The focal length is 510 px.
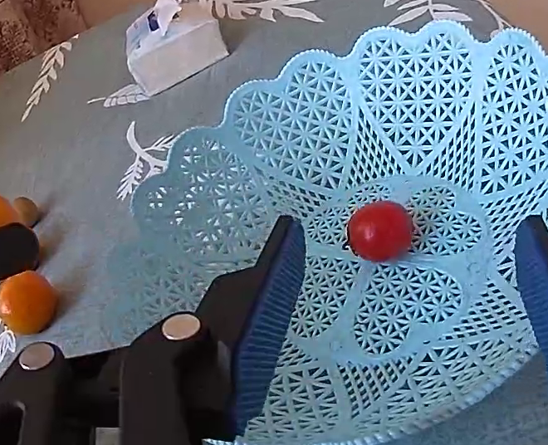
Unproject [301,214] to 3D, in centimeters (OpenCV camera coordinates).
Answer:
(1.5, -0.4, 27.1)

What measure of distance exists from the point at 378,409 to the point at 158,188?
154 mm

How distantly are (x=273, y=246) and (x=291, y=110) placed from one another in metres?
0.179

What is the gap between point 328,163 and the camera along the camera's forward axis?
274mm

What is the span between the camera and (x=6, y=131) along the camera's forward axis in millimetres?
589

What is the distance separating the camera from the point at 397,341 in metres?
0.192

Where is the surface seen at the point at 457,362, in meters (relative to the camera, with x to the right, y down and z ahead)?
(0.059, 0.050, 0.163)

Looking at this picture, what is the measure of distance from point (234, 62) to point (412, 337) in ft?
1.101

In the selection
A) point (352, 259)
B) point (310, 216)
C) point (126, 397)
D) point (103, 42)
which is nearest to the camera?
point (126, 397)

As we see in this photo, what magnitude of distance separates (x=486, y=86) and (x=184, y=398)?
202mm

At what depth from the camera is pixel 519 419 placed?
143mm

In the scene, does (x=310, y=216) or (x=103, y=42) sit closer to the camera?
(x=310, y=216)

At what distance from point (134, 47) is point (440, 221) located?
0.361 meters

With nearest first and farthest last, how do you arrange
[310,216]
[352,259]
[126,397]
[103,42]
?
1. [126,397]
2. [352,259]
3. [310,216]
4. [103,42]

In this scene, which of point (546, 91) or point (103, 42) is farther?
point (103, 42)

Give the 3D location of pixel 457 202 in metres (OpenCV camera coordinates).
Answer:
(0.083, -0.008, 0.224)

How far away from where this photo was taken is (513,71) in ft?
0.657

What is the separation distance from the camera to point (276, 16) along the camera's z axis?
19.74 inches

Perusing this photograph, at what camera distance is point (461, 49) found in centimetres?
22.3

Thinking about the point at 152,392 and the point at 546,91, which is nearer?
the point at 152,392

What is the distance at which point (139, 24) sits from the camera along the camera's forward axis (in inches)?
20.36

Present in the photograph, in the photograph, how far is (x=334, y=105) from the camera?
274 mm

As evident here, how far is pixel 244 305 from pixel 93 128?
43.0 centimetres
